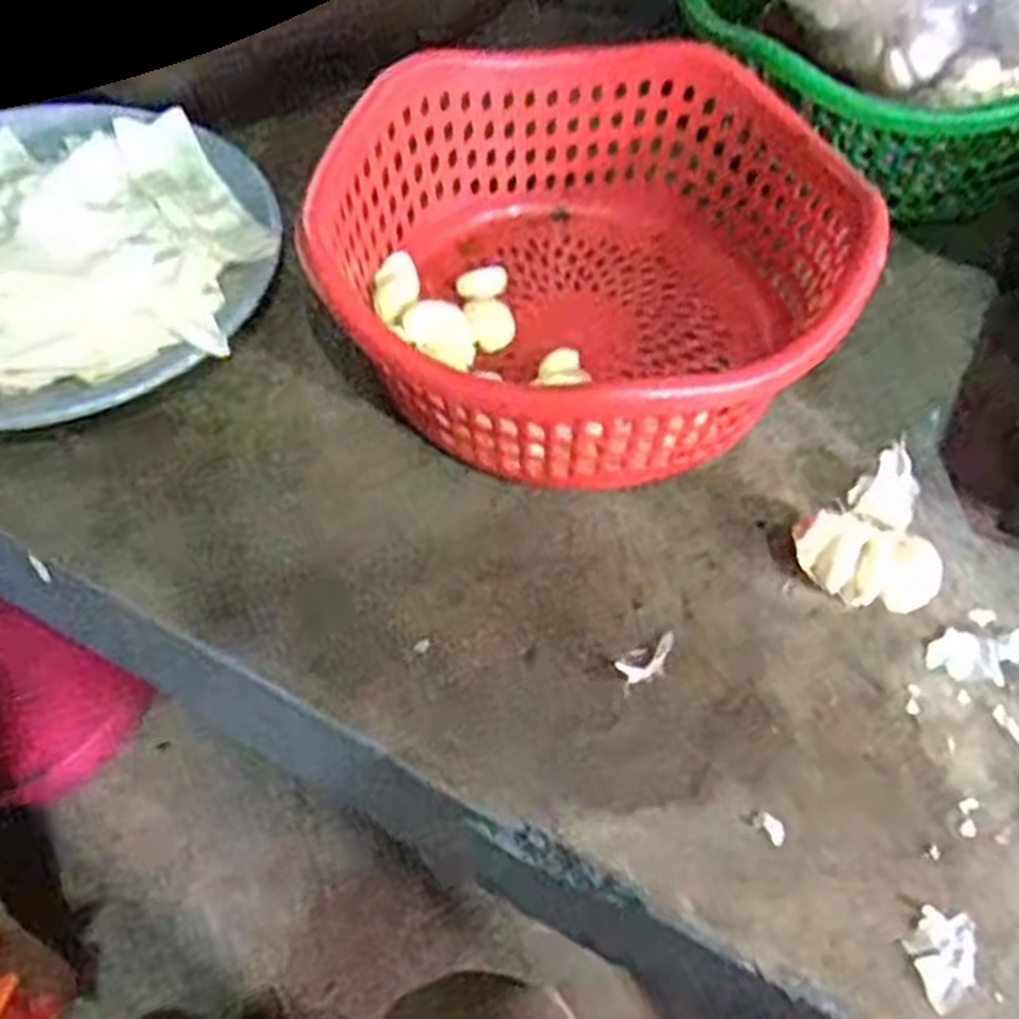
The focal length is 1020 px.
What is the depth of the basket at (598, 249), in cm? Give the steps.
Edges: (297, 253), (888, 253)
True size ≈ 25.6 cm
Size in pixels = 888 − 297 = 591 px
Depth = focal length × true size / size in pixels = 1020 × 25.6 / 591 = 44.2 cm
